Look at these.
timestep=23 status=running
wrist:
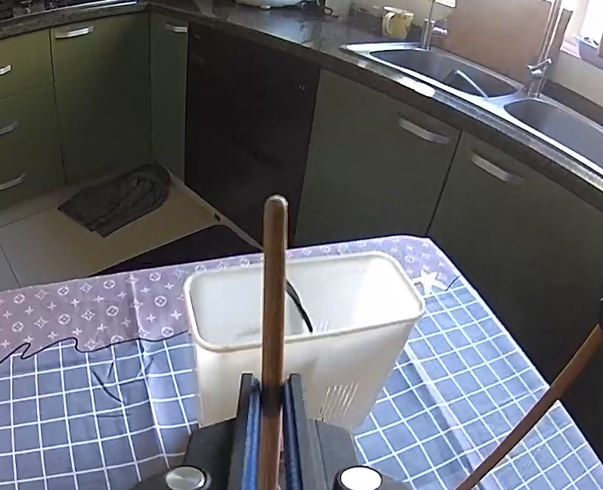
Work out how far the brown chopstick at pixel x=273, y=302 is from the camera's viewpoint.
Approximately 4.5 inches.

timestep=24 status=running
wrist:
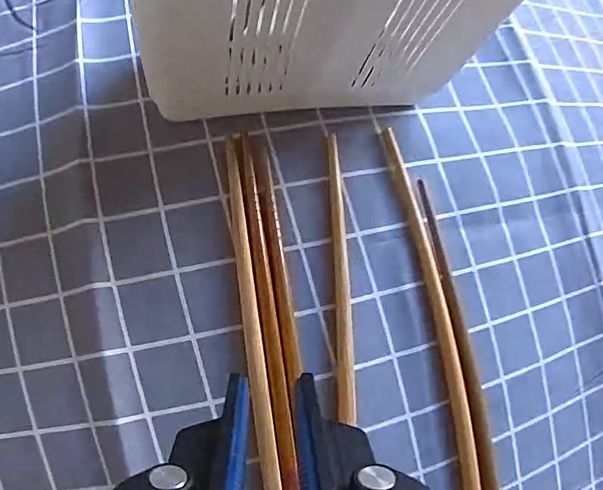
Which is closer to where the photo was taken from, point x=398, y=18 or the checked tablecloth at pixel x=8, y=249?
Pretty sure it's point x=398, y=18.

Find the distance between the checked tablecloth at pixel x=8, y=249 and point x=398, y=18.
It comes to 7.1 inches.

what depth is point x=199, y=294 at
The camera is 7.2 inches from point x=199, y=294.

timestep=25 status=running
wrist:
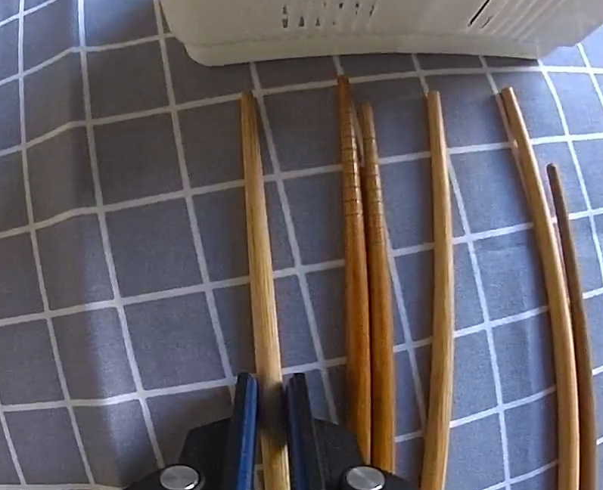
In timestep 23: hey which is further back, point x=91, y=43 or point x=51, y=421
Looks like point x=91, y=43.

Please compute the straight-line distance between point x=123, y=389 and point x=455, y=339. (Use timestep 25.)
Just about 3.9 inches.

